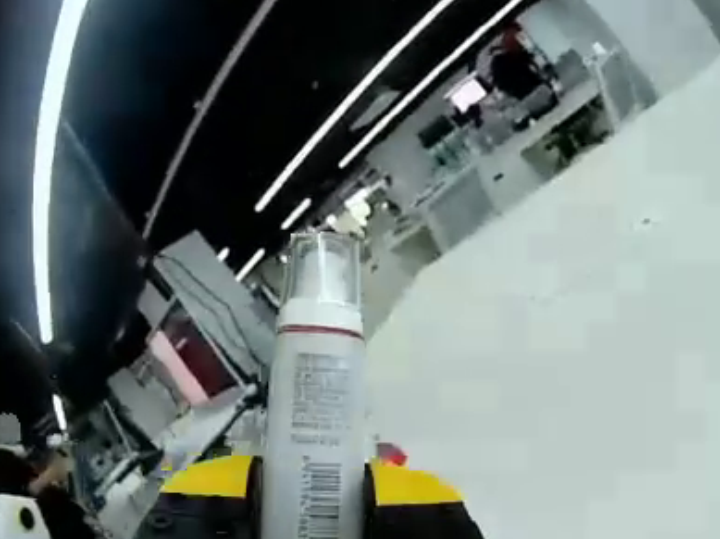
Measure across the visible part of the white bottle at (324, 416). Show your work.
Actual size: about 2.8 cm
Edges: (268, 415), (366, 418)
Apparent size = sqrt((366 - 268)^2 + (418 - 415)^2) = 98 px
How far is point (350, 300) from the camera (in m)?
0.125
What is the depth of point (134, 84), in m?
2.472
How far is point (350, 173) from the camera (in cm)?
602.1
